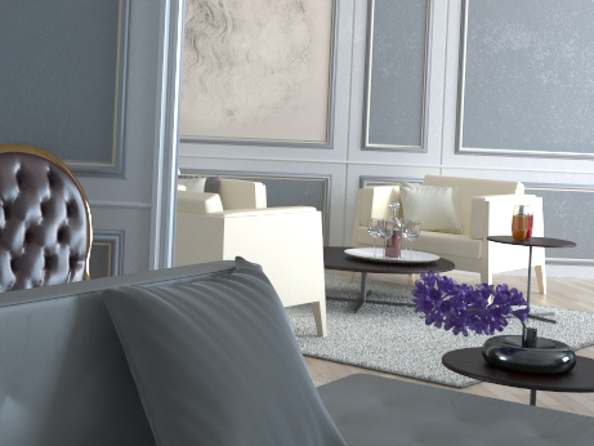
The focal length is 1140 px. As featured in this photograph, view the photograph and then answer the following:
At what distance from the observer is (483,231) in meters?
6.09

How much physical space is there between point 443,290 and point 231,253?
6.38 feet

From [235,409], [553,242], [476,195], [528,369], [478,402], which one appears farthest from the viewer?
[476,195]

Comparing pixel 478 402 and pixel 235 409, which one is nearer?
pixel 235 409

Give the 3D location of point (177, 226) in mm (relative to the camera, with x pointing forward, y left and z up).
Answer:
(4475, 469, -13)

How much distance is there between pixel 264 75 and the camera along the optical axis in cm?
696

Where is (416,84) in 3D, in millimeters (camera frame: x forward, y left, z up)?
(7134, -737, 858)

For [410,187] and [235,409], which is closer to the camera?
[235,409]

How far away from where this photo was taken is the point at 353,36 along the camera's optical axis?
23.1 feet

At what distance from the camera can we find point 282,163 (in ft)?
23.1

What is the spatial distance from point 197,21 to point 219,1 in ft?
0.59

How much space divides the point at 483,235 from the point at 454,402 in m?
3.72

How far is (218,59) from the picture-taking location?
690 centimetres

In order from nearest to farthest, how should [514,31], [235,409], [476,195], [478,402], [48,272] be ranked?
[235,409] < [478,402] < [48,272] < [476,195] < [514,31]

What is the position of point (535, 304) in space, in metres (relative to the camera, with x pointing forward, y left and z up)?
(6.15, -1.22, -0.41)

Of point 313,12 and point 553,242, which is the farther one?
point 313,12

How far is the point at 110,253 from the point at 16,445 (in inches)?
68.9

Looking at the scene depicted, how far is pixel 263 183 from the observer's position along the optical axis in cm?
703

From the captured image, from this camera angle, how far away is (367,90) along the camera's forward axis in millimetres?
7069

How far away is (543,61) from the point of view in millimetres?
7261

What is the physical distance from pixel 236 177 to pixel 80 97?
3.78 metres

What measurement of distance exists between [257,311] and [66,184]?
1398mm

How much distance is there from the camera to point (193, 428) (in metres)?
1.62
